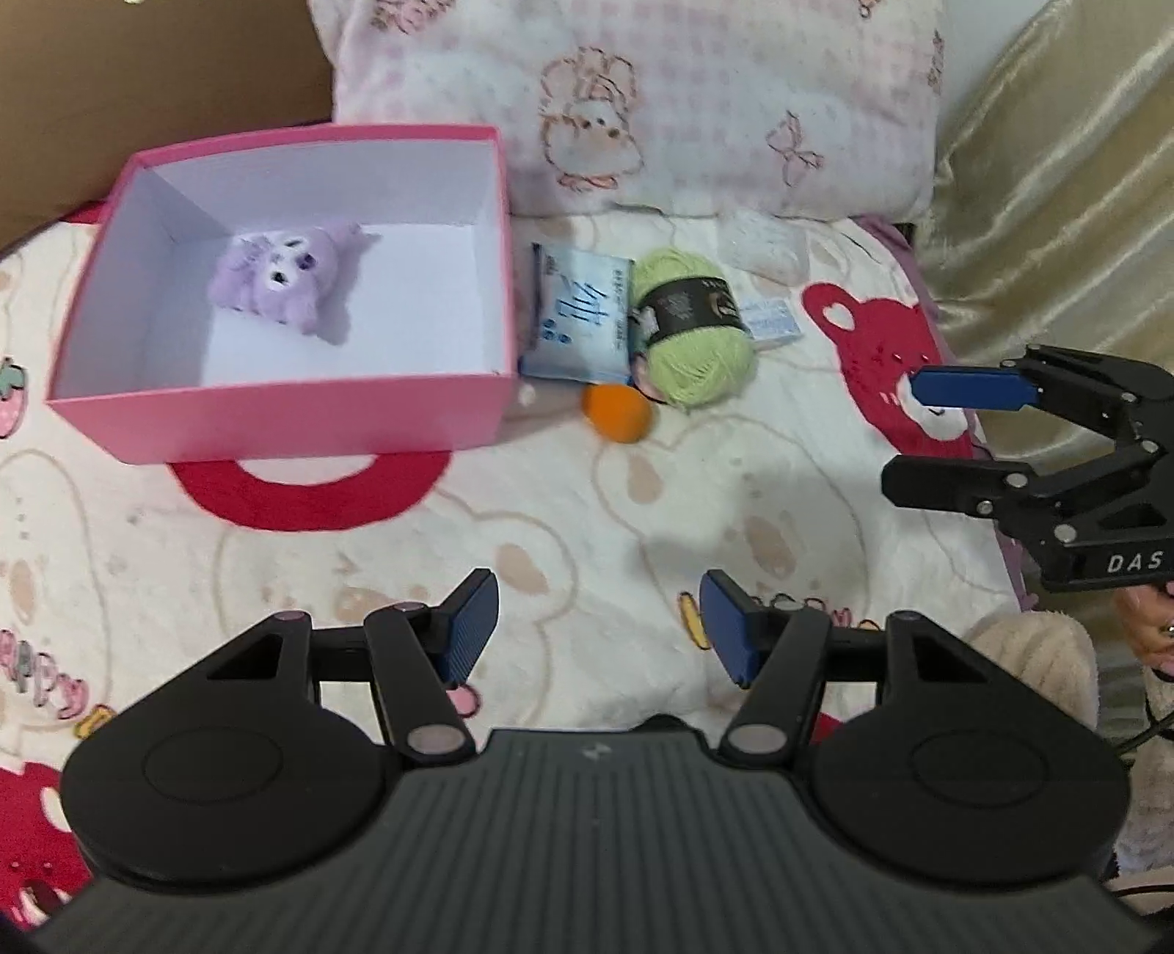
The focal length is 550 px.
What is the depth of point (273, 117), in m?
0.37
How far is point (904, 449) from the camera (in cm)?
46.1
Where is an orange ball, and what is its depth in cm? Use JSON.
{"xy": [618, 413], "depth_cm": 38.0}
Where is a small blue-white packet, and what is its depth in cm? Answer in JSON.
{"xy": [771, 319], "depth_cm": 45.5}
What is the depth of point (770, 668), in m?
0.08
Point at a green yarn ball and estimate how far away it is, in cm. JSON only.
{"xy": [694, 338], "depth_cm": 37.3}
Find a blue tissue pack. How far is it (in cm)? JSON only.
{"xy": [580, 323], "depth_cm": 40.0}
